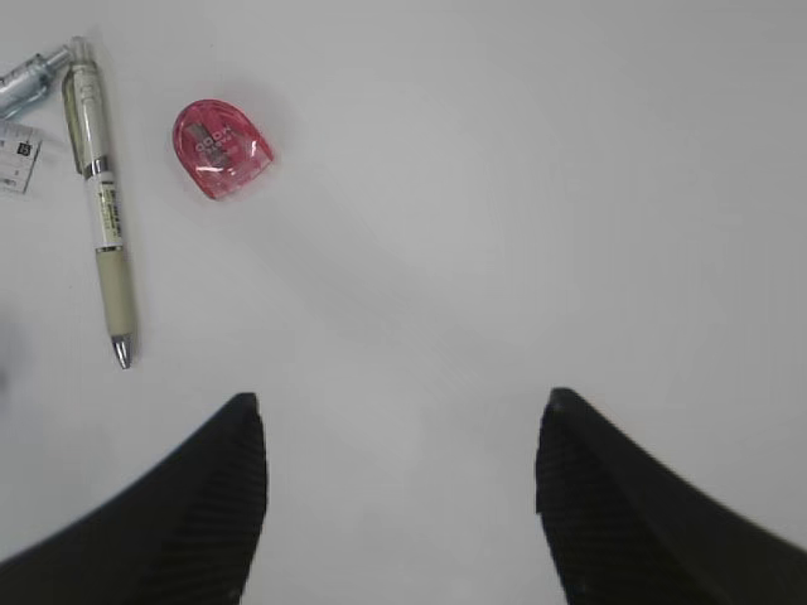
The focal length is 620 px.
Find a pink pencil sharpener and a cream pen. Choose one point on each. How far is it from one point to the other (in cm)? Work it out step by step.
Pink pencil sharpener: pixel (223, 150), depth ≈ 28.3 cm
Cream pen: pixel (102, 214), depth ≈ 27.7 cm
Gap in the image plane ≈ 6.0 cm
Depth gap = 28.3 − 27.7 = 0.6 cm
Total distance = √(gap in the image plane² + depth gap²) = √(6.0² + 0.6²) = 6.0 cm
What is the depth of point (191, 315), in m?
0.294
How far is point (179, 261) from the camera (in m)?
0.293
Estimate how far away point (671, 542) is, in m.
0.071
